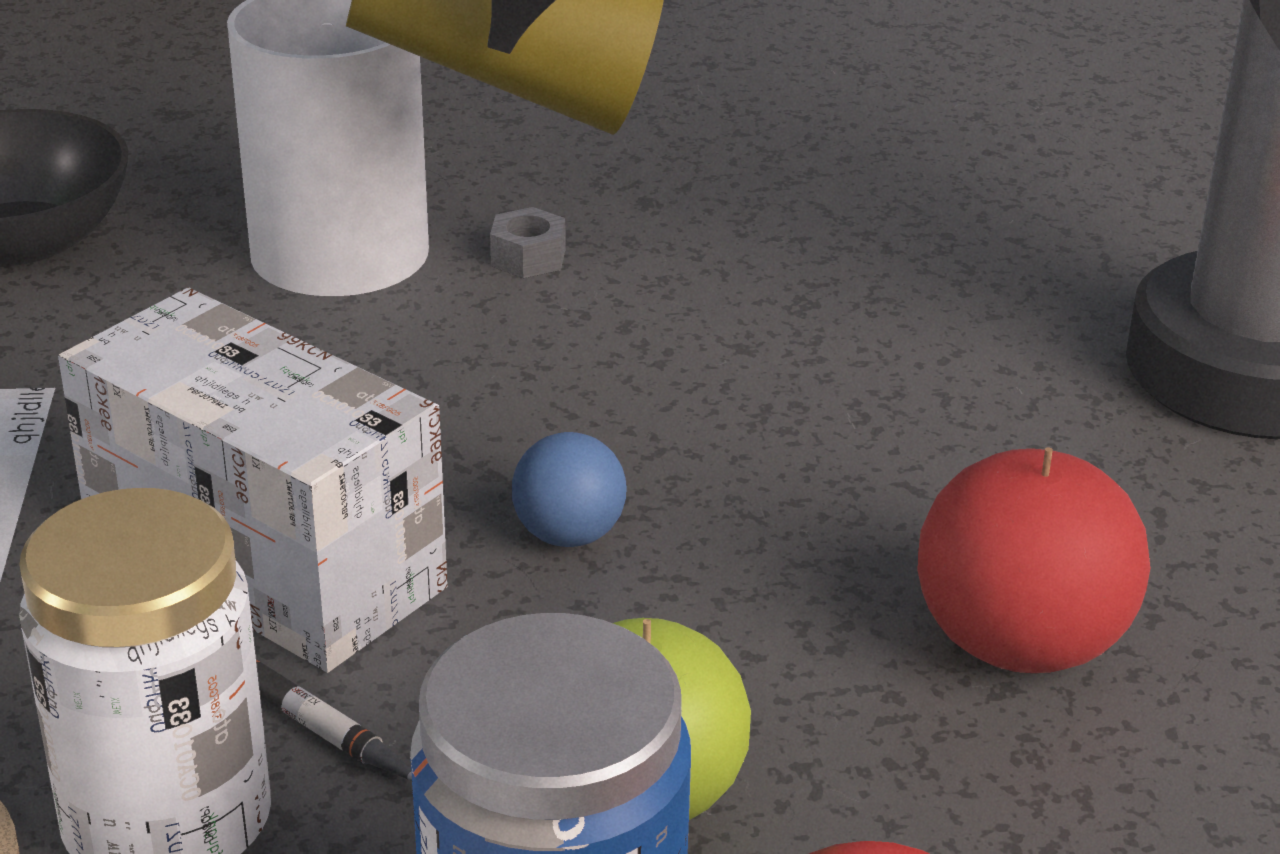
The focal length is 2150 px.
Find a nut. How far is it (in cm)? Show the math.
Position in the image: (527, 242)
Edges: (490, 242), (564, 242)
Size in the image = 564 − 490 = 74 px
Real size ≈ 3.3 cm
Depth = focal length × real size ÷ size in the image = 2150 × 3.3 ÷ 74 = 95.9 cm
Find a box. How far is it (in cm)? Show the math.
Position in the image: (271, 464)
Edges: (61, 354), (446, 575)
Size in the image = √((446 − 61)² + (575 − 354)²) = 444 px
Real size ≈ 15.7 cm
Depth = focal length × real size ÷ size in the image = 2150 × 15.7 ÷ 444 = 76.0 cm
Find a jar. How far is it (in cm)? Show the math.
Position in the image: (145, 676)
Edges: (33, 687), (255, 663)
Size in the image = √((255 − 33)² + (687 − 663)²) = 223 px
Real size ≈ 6.4 cm
Depth = focal length × real size ÷ size in the image = 2150 × 6.4 ÷ 223 = 61.7 cm
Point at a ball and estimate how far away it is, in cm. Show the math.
Position in the image: (568, 489)
Edges: (569, 432), (569, 546)
Size in the image = 546 − 432 = 114 px
Real size ≈ 4.2 cm
Depth = focal length × real size ÷ size in the image = 2150 × 4.2 ÷ 114 = 79.2 cm
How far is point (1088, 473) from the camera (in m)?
0.728
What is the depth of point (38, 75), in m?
1.143
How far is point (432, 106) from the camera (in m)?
1.118
